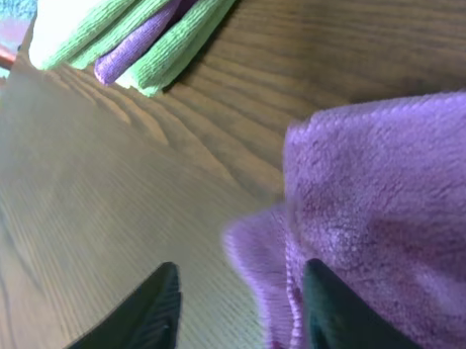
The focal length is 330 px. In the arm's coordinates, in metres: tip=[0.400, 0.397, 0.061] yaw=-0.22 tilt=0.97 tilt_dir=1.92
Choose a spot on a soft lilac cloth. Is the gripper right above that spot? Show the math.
Soft lilac cloth: pixel (422, 206)
Going straight down, the gripper lands at: (331, 285)
Error right in the picture ≈ 0.042 m
Error up in the picture ≈ 0.028 m
Picture right, in the arm's axes = (cos(yaw), sin(yaw)) = (cos(-0.22), sin(-0.22)) = (0.976, -0.218)
Picture up, in the arm's axes = (-sin(yaw), cos(yaw)) = (0.218, 0.976)
Move = error right × picture right + error up × picture up = 0.042 × (0.976, -0.218) + 0.028 × (0.218, 0.976) = (0.047, 0.018) m
Goal = tip + move = (0.400, 0.397) + (0.047, 0.018) = (0.447, 0.415) m
Distance to move = √(0.047² + 0.018²) = 0.050 m
Lined up (within 0.02 m)? 0.050 ≥ 0.02, so no
